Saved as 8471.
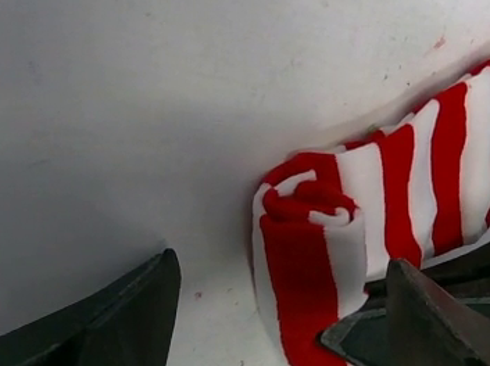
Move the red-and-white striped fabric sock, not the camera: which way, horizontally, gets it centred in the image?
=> left
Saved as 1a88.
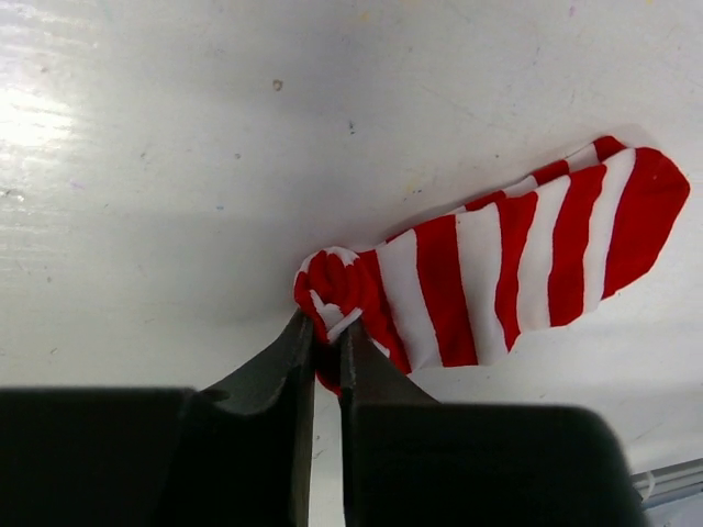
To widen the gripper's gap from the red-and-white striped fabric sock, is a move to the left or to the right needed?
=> left
